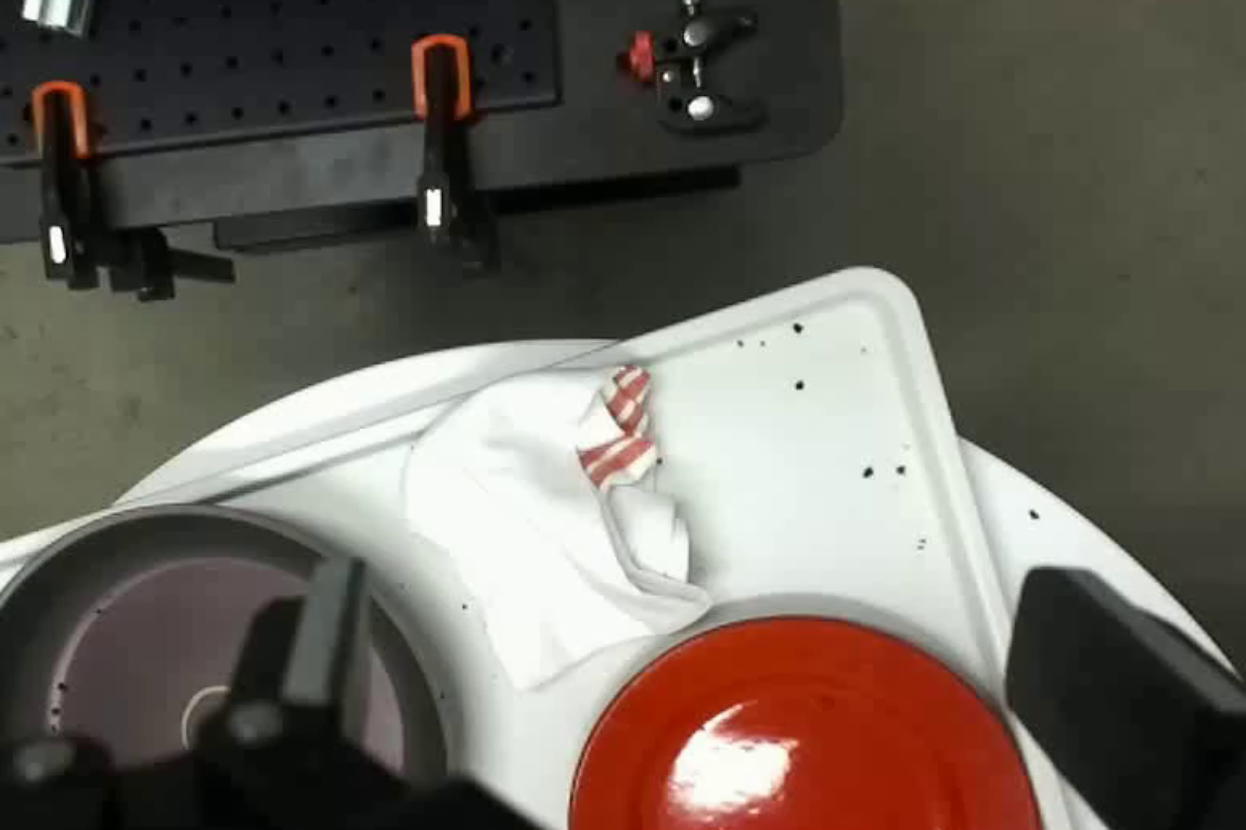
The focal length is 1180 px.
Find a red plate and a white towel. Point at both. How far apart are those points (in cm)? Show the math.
Red plate: pixel (802, 750), depth ≈ 67.3 cm
White towel: pixel (551, 522), depth ≈ 64.9 cm
Offset across the image ≈ 19.5 cm
Depth offset = 67.3 − 64.9 = 2.4 cm
Distance = √(offset across the image² + depth offset²) = √(19.5² + 2.4²) = 19.6 cm
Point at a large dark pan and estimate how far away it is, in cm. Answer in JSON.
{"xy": [116, 622], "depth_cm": 76.2}
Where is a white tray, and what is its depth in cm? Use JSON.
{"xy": [837, 541], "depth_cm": 67.2}
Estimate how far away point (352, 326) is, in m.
1.528
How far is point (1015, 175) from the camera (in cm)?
136.0
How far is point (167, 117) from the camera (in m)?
0.630
